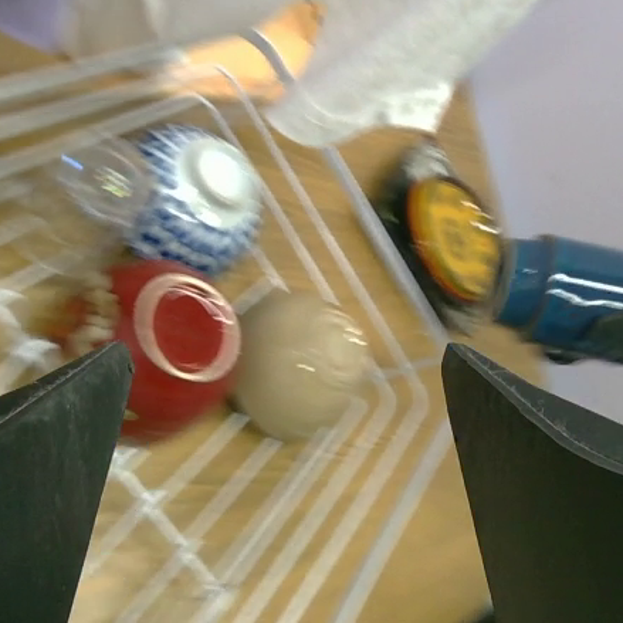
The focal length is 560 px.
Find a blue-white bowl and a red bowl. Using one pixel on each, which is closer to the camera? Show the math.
Blue-white bowl: at (199, 219), depth ≈ 35.8 cm
Red bowl: at (178, 325), depth ≈ 29.8 cm
Comparison: 29.8 < 35.8
Answer: red bowl
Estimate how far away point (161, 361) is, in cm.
28.6
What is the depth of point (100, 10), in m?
0.345
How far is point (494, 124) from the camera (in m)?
0.898
